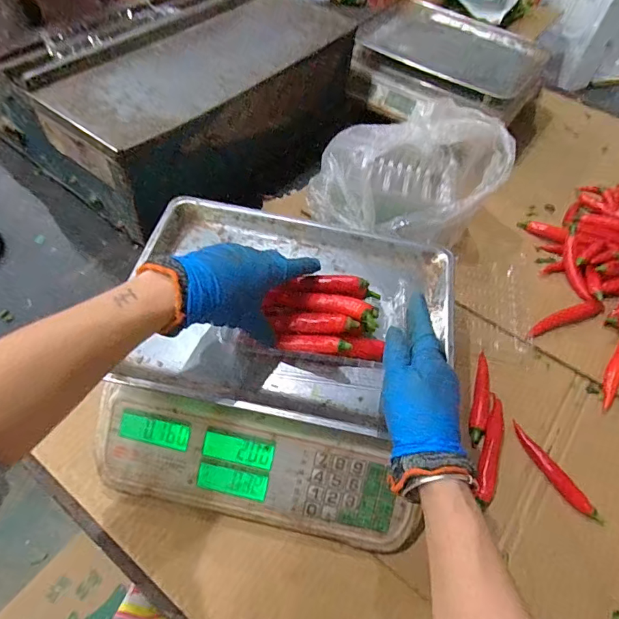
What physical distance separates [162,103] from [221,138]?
0.281ft

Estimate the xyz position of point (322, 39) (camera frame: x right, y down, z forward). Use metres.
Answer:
(0.020, -0.421, 0.696)

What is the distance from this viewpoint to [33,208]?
0.67 meters

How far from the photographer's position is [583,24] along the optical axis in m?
2.00

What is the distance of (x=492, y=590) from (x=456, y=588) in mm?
23

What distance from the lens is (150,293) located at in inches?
12.84

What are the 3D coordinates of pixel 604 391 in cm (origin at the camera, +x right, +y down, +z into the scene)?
(36.9, 10.3, 55.9)

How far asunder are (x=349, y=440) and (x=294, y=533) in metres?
0.12

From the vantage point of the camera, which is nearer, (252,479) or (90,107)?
(252,479)

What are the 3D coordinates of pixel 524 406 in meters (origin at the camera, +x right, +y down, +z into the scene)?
(0.265, 0.119, 0.551)

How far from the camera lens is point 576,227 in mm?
671

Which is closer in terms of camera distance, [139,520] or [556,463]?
[139,520]

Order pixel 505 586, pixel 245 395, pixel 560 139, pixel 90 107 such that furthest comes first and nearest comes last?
pixel 560 139 > pixel 90 107 > pixel 245 395 > pixel 505 586

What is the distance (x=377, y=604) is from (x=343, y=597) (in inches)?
1.29

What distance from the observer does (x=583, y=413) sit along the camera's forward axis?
1.808 ft

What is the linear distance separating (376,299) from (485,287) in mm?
243

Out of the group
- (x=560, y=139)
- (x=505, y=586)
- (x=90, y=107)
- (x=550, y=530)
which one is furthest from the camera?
(x=560, y=139)

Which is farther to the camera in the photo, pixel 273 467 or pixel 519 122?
pixel 519 122

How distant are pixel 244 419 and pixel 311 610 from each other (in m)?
0.19

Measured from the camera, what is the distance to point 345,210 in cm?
62.2

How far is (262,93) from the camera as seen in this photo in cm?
64.2

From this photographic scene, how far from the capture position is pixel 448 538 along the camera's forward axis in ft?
1.02

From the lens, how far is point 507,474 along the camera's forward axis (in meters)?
0.50
